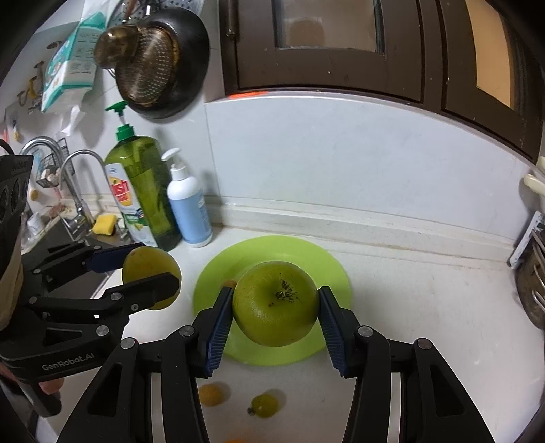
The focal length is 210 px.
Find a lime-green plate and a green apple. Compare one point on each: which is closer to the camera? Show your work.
Lime-green plate: pixel (243, 256), depth ≈ 34.1 cm
Green apple: pixel (275, 299), depth ≈ 9.6 cm
Depths: 9.6 < 34.1
Closer: green apple
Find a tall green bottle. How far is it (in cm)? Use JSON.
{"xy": [139, 177], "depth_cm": 27.6}
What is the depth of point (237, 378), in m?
0.20
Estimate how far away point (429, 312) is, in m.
0.24
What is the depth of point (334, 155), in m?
0.30
